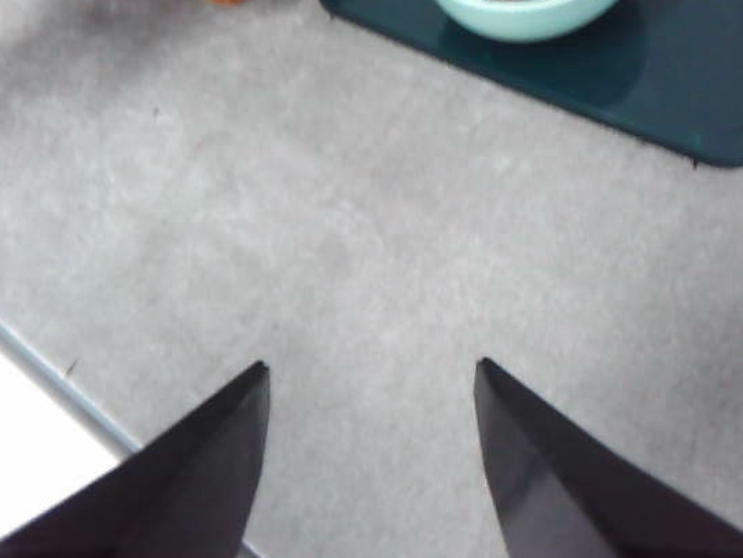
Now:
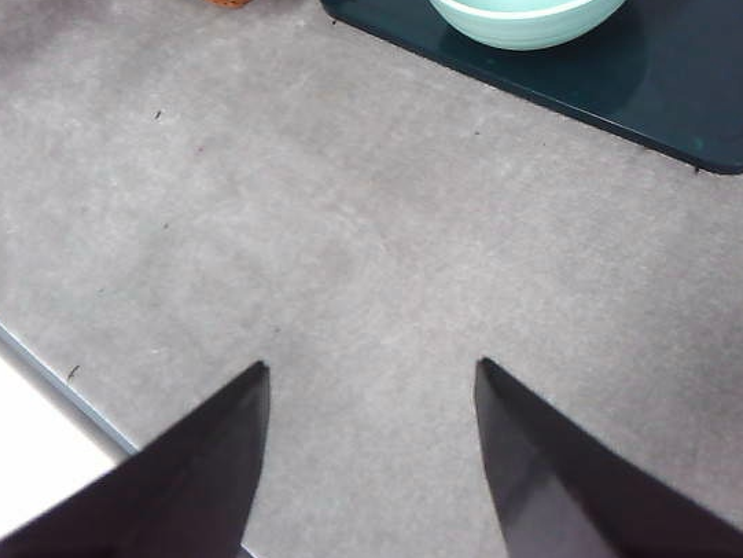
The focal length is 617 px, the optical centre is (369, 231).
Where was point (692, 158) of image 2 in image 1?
[691, 152]
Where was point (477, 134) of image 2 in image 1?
[475, 129]
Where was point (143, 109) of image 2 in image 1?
[141, 106]
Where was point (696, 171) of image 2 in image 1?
[695, 164]
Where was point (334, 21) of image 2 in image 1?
[332, 18]
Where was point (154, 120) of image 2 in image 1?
[152, 117]
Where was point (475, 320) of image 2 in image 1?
[474, 315]
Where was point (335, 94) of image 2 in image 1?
[333, 90]
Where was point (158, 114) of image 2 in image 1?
[156, 111]
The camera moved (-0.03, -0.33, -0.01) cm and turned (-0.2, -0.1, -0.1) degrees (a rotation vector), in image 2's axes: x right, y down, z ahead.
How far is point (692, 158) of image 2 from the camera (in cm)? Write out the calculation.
In image 1: (691, 152)
Lens distortion: small
Corrected for the turn = (691, 152) rotated by (0.2, 0.1, 0.1) degrees = (693, 150)
Parallax in y = 150 - 158 = -8 px, too small to triangulate
Depth ≈ 28.2 cm
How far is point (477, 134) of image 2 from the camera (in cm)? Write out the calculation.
In image 1: (475, 129)
Lens distortion: small
Corrected for the turn = (475, 129) rotated by (0.2, 0.1, 0.1) degrees = (476, 127)
Parallax in y = 127 - 134 = -7 px, too small to triangulate
Depth ≈ 32.2 cm
